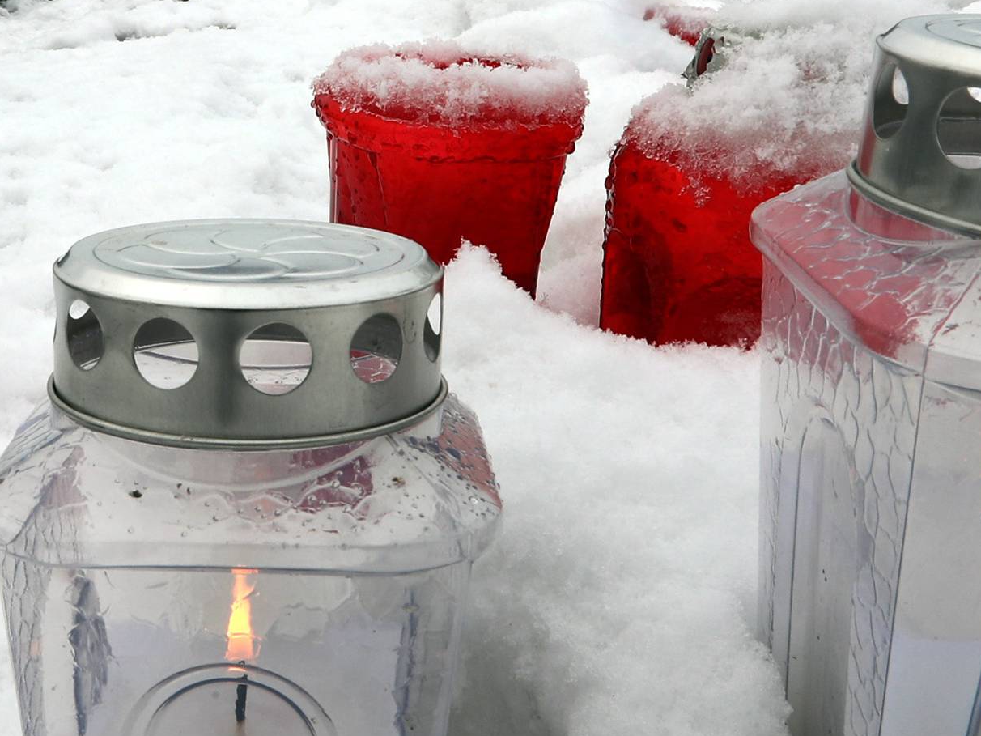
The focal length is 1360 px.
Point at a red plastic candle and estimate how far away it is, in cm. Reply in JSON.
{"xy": [721, 183], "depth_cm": 41.9}
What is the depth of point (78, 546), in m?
0.216
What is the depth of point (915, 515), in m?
0.231
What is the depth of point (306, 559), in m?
0.214
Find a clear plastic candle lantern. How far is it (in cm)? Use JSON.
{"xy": [238, 660], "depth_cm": 22.3}
